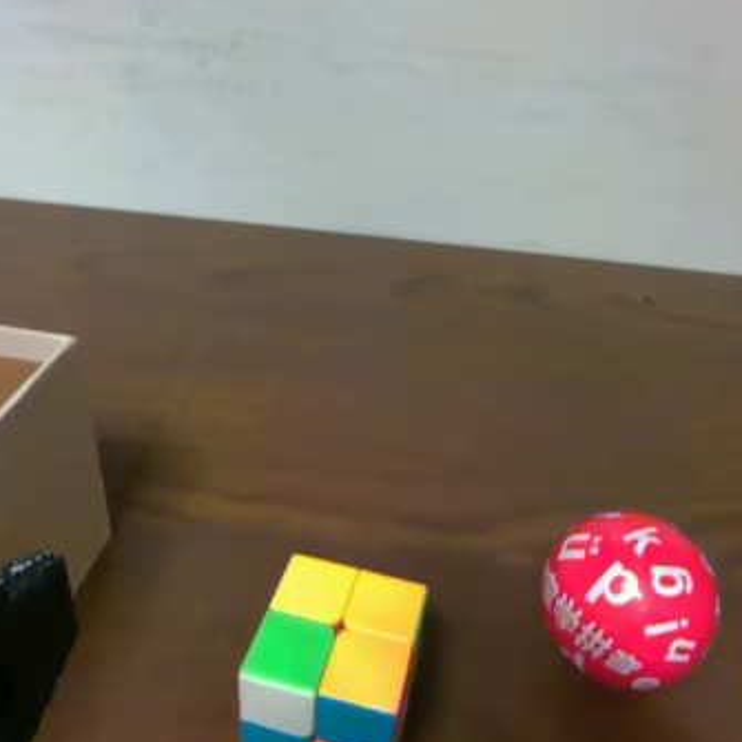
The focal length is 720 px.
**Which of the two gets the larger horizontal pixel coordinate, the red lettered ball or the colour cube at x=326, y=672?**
the red lettered ball

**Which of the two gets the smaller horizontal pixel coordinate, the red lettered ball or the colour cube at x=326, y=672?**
the colour cube

